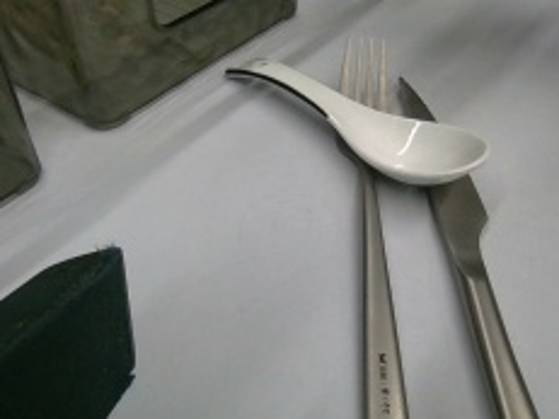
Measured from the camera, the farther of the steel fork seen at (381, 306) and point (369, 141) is point (369, 141).
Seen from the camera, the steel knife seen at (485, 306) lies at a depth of 17 cm.
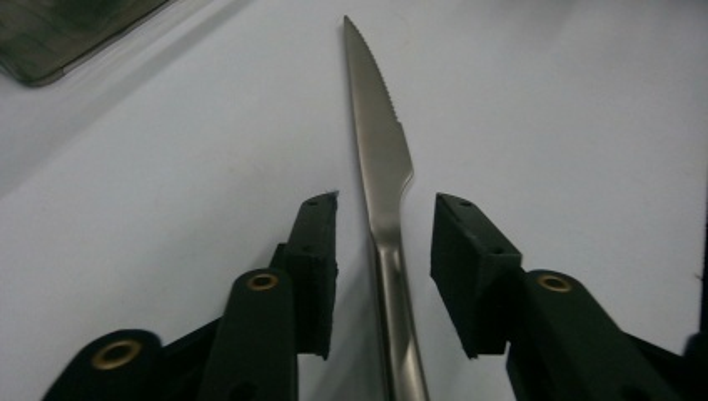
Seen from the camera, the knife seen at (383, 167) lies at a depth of 14 cm.
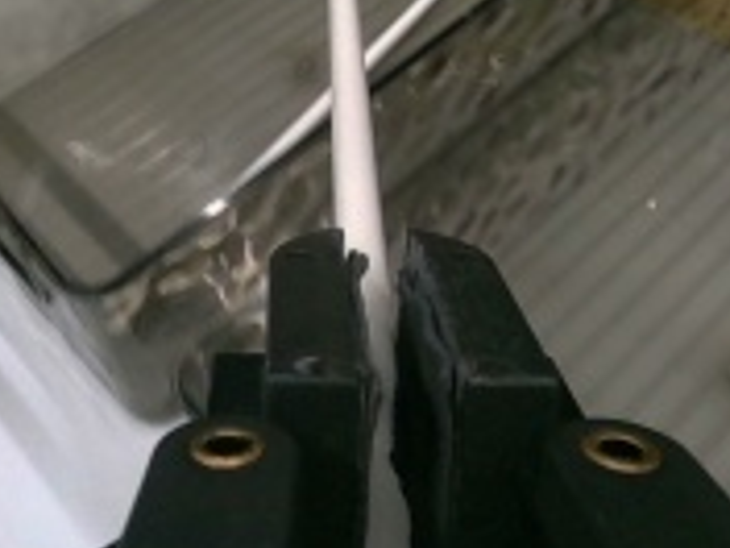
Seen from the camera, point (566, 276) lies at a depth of 28 cm.
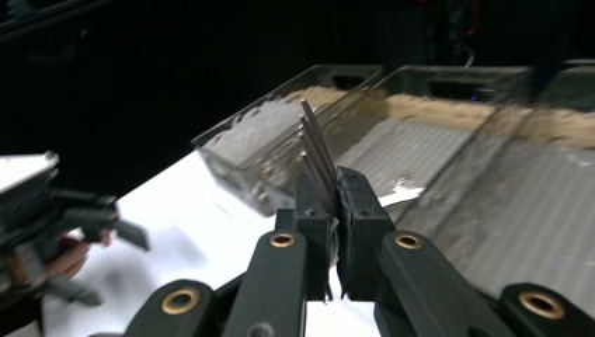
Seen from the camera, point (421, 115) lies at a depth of 42 cm.
